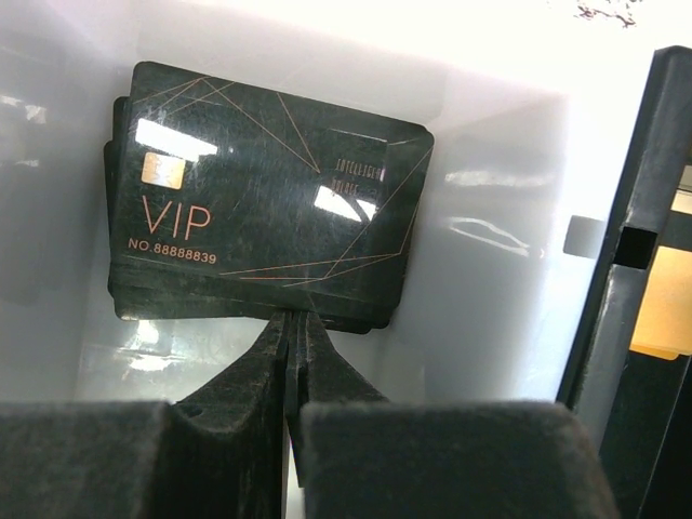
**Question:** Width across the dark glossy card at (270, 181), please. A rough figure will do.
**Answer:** Around 6 cm.

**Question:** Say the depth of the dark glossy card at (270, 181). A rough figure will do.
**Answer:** Around 14 cm.

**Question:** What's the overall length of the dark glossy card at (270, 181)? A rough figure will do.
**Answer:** Around 9 cm.

